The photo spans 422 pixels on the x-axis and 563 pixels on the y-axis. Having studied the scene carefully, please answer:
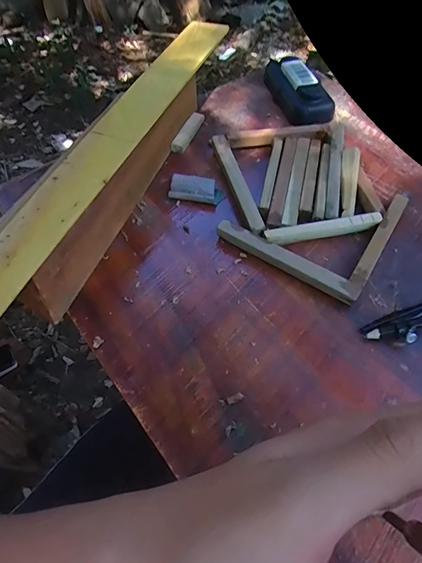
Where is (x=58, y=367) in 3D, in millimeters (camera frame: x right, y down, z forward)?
(-476, 269, 1198)

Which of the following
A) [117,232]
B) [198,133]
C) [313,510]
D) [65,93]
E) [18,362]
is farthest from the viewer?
[65,93]

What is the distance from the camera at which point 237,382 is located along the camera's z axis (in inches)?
9.99

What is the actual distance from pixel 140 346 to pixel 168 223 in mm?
118

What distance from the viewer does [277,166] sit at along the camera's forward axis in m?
0.365

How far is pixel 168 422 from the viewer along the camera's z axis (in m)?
0.241

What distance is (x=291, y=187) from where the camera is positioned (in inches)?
13.70

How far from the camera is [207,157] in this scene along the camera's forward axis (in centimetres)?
39.3

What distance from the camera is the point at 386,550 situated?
203 millimetres

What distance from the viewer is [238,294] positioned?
29.5 cm

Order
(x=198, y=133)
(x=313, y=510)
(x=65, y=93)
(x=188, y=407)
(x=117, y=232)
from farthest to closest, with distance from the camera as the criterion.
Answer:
(x=65, y=93), (x=198, y=133), (x=117, y=232), (x=188, y=407), (x=313, y=510)

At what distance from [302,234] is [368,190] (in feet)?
0.261

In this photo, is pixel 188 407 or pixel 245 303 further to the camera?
pixel 245 303

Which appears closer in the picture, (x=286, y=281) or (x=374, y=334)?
(x=374, y=334)

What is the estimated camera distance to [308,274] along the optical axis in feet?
0.950

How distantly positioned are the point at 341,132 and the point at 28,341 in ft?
3.831

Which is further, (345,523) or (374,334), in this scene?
(374,334)

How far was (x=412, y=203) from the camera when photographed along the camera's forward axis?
35.0 centimetres

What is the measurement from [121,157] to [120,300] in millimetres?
108

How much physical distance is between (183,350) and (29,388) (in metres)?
1.073

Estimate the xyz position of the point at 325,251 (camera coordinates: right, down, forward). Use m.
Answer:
(0.096, -0.025, 0.320)

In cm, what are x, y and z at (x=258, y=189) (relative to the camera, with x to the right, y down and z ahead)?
(4.2, -8.3, 34.5)

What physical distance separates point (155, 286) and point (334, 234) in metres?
0.156
